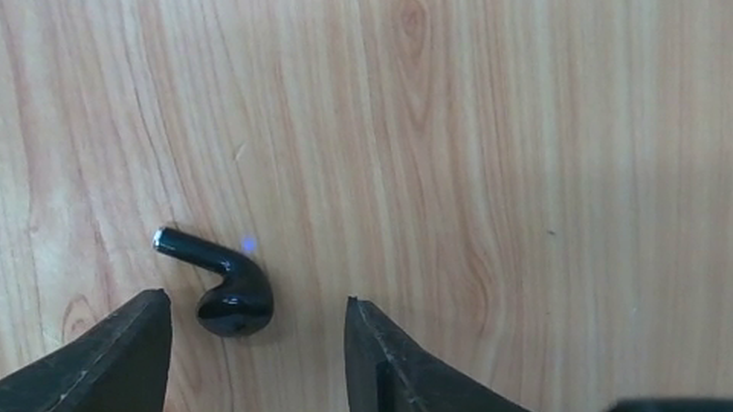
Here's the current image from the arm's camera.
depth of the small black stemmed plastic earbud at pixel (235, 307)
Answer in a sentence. The small black stemmed plastic earbud at pixel (235, 307) appears at a camera distance of 14.9 cm.
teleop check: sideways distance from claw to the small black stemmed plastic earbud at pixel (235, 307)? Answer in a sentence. The left/right displacement of the small black stemmed plastic earbud at pixel (235, 307) relative to the tool tip is 0.4 cm left.
